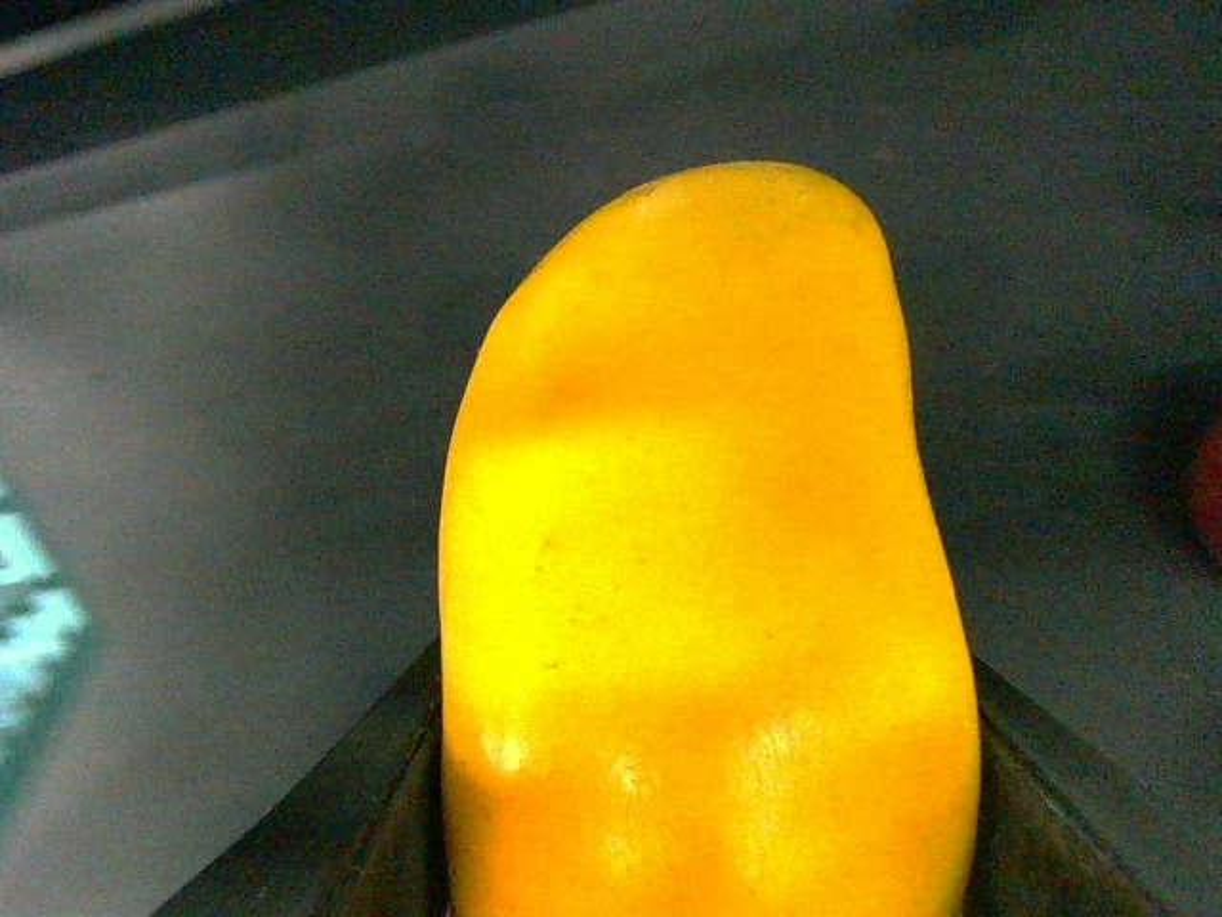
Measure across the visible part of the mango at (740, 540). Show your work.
Real span ≈ 5.1 cm
Opposite edges: (439, 546), (939, 537)
Span in the image = √((939 - 439)² + (546 - 537)²) = 500 px
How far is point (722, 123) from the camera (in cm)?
41.4
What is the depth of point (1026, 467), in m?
0.298
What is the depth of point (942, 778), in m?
0.069
